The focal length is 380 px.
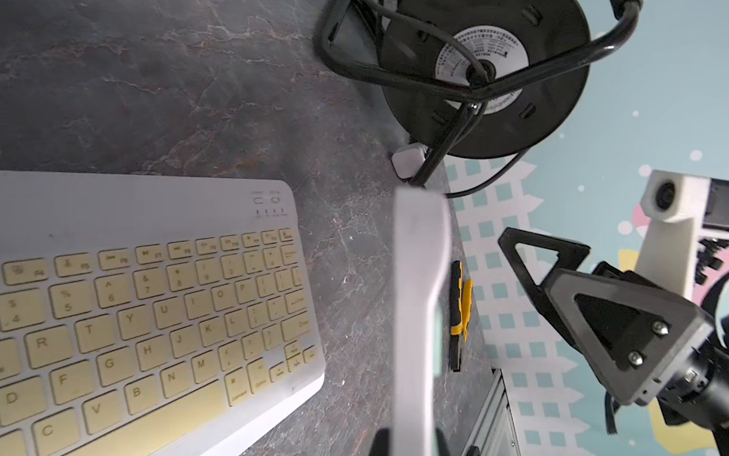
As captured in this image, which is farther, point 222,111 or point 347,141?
point 347,141

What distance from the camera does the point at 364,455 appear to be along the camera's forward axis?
0.373 meters

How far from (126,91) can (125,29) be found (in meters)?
0.040

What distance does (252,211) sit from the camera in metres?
0.281

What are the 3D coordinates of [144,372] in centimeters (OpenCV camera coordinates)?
(-11.1, 7.0, 20.7)

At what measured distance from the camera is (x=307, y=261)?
365mm

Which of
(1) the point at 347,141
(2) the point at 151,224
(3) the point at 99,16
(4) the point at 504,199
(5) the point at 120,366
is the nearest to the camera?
(5) the point at 120,366

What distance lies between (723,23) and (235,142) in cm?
68.4

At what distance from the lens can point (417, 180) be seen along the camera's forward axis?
0.519m

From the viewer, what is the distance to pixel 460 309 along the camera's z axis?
0.602 metres

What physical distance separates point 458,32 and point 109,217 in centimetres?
35.3

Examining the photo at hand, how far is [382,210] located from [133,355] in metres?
0.331

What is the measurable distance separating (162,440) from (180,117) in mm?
195

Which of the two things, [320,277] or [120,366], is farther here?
[320,277]

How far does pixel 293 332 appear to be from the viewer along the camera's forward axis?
11.45 inches

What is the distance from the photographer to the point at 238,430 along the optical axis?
24.2cm

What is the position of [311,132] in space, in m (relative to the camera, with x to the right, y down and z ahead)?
(-0.052, -0.093, 0.405)

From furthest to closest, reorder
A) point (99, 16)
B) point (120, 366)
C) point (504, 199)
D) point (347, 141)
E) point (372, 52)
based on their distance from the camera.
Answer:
point (504, 199), point (372, 52), point (347, 141), point (99, 16), point (120, 366)

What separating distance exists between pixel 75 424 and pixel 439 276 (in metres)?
0.195

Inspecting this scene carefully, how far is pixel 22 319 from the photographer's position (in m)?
0.174

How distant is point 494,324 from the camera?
74.9cm

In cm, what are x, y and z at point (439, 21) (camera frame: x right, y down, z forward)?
(8.0, -20.0, 39.0)

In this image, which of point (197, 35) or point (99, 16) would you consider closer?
point (99, 16)
